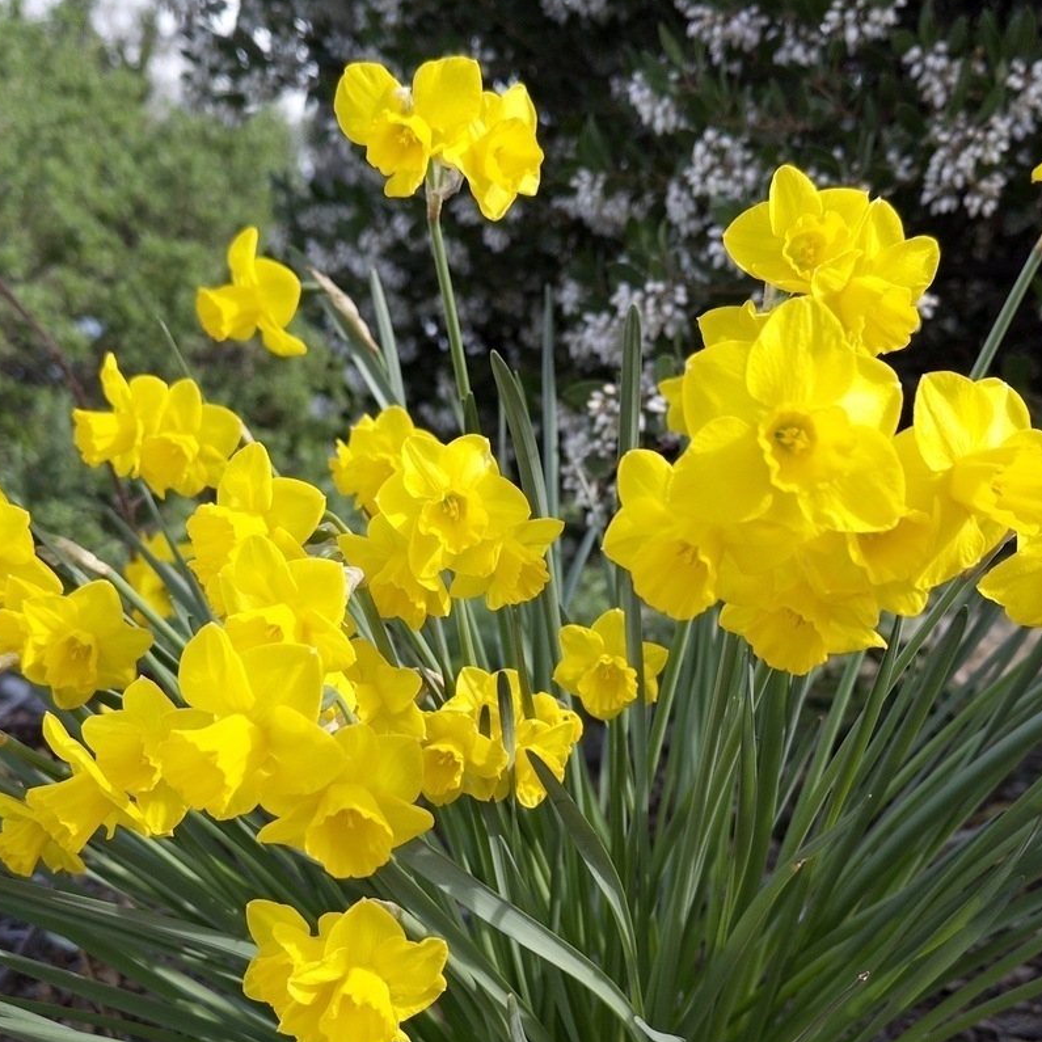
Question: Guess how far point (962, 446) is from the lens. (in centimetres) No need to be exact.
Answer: Approximately 41 cm.

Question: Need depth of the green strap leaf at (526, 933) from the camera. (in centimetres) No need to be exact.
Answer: Approximately 51 cm.

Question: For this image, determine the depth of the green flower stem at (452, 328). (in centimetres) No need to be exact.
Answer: Approximately 61 cm.

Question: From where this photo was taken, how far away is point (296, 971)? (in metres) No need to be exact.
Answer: Approximately 0.46 m.

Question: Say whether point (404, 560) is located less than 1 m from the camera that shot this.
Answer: Yes.

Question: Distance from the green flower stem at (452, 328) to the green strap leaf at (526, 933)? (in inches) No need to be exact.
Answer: Approximately 8 in.

